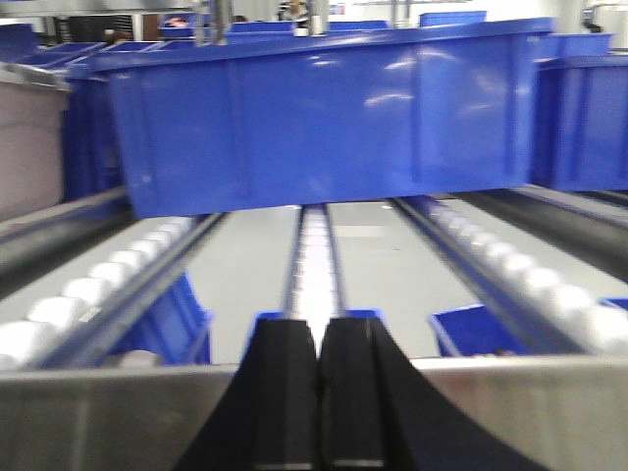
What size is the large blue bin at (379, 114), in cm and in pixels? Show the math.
Actual size ~ 43.7 cm
Opposite edges: (119, 137), (532, 101)
Size in pixels = sqrt((532 - 119)**2 + (137 - 101)**2) = 415 px
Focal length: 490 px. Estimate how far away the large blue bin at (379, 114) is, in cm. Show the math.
Distance = focal length * actual size / size in pixels = 490 * 43.7 / 415 = 51.6 cm
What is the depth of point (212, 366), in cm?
16.9
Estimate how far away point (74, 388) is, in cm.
16.8
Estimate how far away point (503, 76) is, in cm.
51.5
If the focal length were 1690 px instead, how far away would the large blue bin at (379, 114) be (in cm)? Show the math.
Distance = focal length * actual size / size in pixels = 1690 * 43.7 / 415 = 178.0 cm
